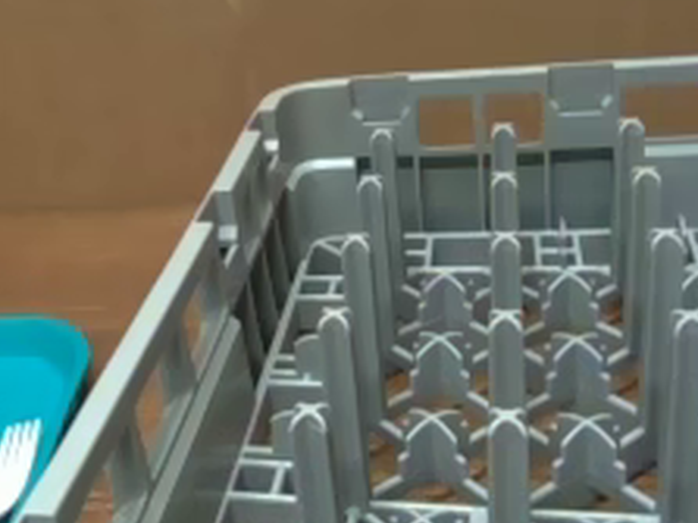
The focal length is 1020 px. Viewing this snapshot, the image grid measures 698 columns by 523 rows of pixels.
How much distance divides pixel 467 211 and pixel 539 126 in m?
0.05

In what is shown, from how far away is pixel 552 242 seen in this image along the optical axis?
0.50 metres

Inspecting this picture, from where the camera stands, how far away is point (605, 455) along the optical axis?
37.0 centimetres

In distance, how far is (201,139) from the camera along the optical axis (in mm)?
627

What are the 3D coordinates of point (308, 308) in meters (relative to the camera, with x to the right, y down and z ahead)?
(-0.020, 0.021, 0.465)

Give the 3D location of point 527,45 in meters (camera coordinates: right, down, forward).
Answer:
(0.098, -0.122, 0.586)

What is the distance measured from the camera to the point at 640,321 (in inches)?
17.51

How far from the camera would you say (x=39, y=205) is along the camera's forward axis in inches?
25.86

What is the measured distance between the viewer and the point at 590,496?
374mm

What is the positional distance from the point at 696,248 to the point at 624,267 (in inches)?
1.84

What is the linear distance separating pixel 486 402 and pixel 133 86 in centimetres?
31.7

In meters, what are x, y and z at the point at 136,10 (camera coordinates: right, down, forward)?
(-0.128, -0.150, 0.591)

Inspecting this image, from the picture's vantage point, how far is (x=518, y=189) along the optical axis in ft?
1.58

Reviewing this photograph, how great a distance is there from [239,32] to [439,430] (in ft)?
1.00

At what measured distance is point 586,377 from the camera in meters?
0.41

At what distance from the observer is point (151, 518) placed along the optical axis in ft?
0.89
